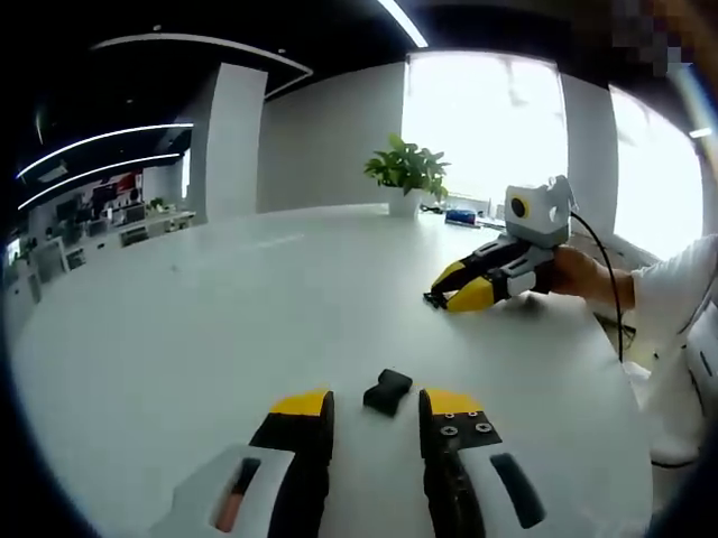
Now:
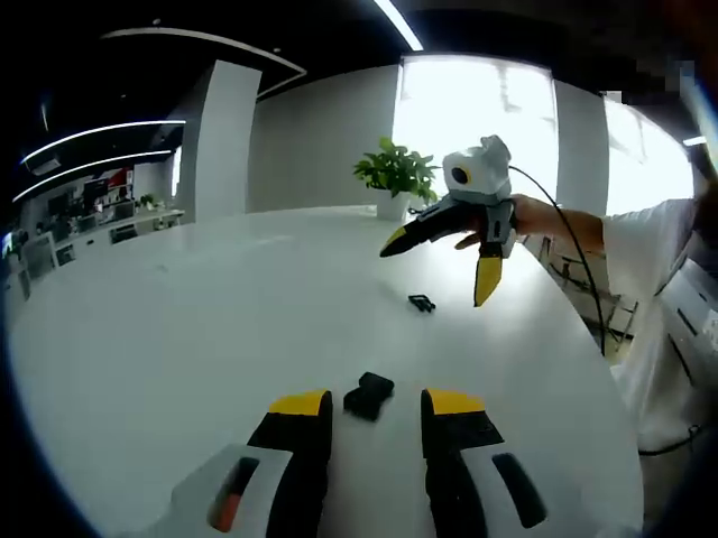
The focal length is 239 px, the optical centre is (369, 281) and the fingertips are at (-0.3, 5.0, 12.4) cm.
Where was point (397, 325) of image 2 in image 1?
[412, 323]
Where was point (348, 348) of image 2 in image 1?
[361, 347]
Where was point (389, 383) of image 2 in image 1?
[408, 380]
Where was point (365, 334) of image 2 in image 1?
[381, 333]
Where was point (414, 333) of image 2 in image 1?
[429, 331]
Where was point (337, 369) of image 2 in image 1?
[352, 367]
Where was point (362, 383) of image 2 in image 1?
[381, 380]
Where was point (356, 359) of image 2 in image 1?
[371, 357]
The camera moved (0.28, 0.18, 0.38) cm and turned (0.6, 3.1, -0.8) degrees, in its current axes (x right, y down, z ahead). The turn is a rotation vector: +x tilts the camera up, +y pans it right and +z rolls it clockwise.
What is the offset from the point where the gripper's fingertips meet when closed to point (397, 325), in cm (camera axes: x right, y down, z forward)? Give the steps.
Same point in image 1: (412, 323)
Lens distortion: small
With the camera's turn undone = (412, 323) rotated by (-0.6, -3.1, 0.8) degrees = (398, 326)
Parallax in x = 398 - 397 = 1 px, too small to triangulate
Estimated depth ~ 20.8 cm
Right of the camera = (x - centre x) * depth / focal length = (397 - 369) * 20.8 / 239 = 2.4 cm
Down from the camera = (y - centre y) * depth / focal length = (325 - 281) * 20.8 / 239 = 3.8 cm
From the fingertips = (right, down, depth) - fingertips = (2.4, 3.8, 20.8) - (-0.3, 5.0, 12.4) = (2.7, -1.2, 8.4) cm
Between the fingers? no
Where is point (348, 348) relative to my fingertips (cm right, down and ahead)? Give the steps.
Same point in image 1: (361, 347)
Lens distortion: small
With the camera's turn undone = (361, 347) rotated by (-0.6, -3.1, 0.8) degrees = (347, 350)
Parallax in y = 350 - 348 = 2 px, too small to triangulate
Estimated depth ~ 17.2 cm
Right of the camera = (x - centre x) * depth / focal length = (348 - 369) * 17.2 / 239 = -1.5 cm
Down from the camera = (y - centre y) * depth / focal length = (348 - 281) * 17.2 / 239 = 4.8 cm
From the fingertips = (right, down, depth) - fingertips = (-1.5, 4.8, 17.2) - (-0.3, 5.0, 12.4) = (-1.2, -0.2, 4.8) cm
Between the fingers? no
